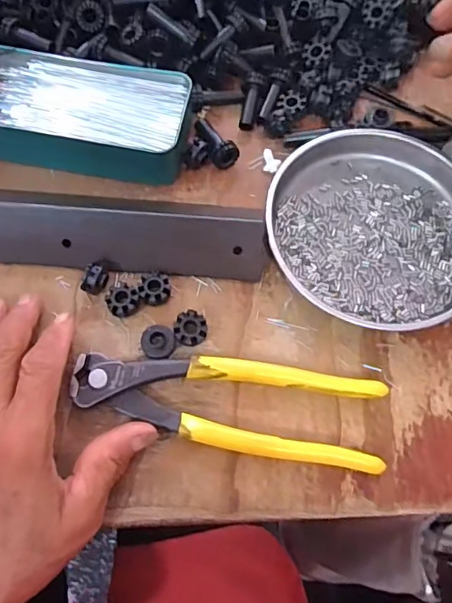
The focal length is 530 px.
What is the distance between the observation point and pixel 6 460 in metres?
0.233

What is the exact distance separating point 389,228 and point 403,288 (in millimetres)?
41

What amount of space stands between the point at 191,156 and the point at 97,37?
0.105 meters

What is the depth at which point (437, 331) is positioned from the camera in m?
0.318

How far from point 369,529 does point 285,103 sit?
438mm

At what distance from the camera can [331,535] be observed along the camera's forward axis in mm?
639

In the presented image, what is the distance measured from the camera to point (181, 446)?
0.940 ft

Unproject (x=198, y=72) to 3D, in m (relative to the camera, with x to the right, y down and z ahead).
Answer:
(-0.019, -0.156, 0.358)

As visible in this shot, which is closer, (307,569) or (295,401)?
(295,401)

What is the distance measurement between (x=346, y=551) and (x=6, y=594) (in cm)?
46.1

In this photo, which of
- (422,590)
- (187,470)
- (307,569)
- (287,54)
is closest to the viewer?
(187,470)

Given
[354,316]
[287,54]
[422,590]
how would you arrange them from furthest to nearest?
[422,590]
[287,54]
[354,316]

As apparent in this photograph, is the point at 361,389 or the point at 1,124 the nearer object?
the point at 361,389

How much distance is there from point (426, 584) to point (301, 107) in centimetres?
44.7

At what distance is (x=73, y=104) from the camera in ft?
1.115

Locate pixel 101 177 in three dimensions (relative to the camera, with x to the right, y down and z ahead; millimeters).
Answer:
(-83, -82, 344)

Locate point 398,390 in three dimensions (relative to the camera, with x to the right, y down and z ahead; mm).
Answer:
(95, 49, 305)

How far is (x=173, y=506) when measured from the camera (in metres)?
0.276

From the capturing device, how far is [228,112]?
1.215 feet

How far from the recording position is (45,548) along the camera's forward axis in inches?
9.29

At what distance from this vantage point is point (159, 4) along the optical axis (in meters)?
0.347

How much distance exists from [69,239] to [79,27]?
0.150 metres

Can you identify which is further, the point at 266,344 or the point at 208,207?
the point at 208,207
